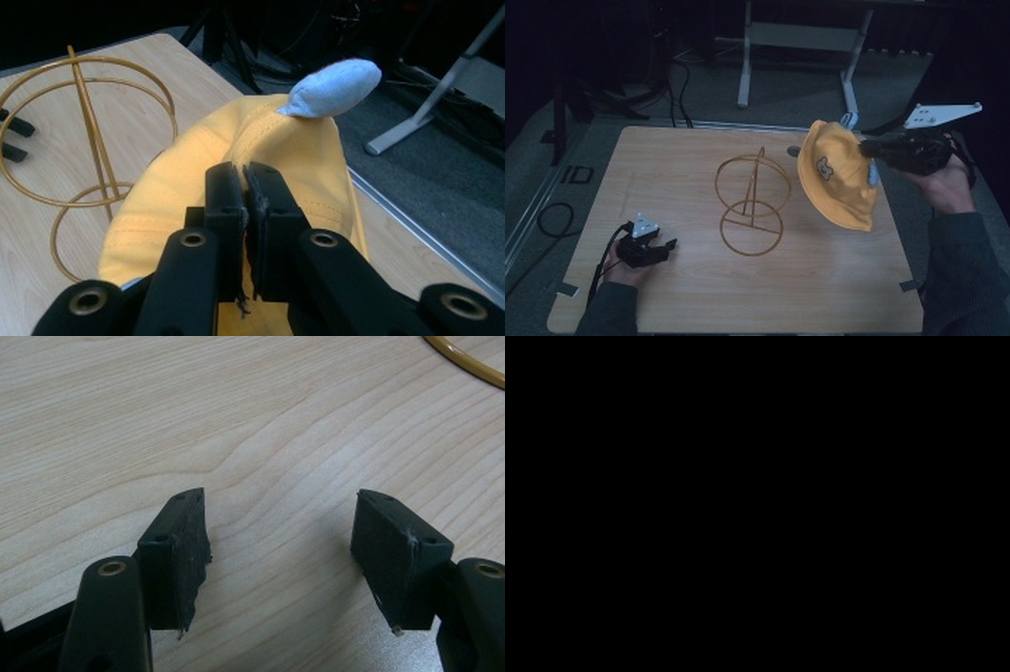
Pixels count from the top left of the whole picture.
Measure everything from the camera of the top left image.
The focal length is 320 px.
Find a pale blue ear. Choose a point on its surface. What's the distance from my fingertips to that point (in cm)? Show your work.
Where the fingertips would meet: pixel (233, 194), depth ≈ 11.2 cm
Pale blue ear: pixel (334, 88), depth ≈ 10.7 cm
Ahead = object depth - fingertip depth = 10.7 - 11.2 = -0.5 cm
Right of the fingertips ≈ 3.4 cm
Down from the fingertips ≈ -3.6 cm
Distance = sqrt(ahead^2 + right^2 + down^2) = sqrt((-0.5)^2 + 3.4^2 + (-3.6)^2) = 5.0 cm
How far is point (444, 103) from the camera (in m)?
1.705
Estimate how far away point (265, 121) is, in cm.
12.6
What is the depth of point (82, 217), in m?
0.439
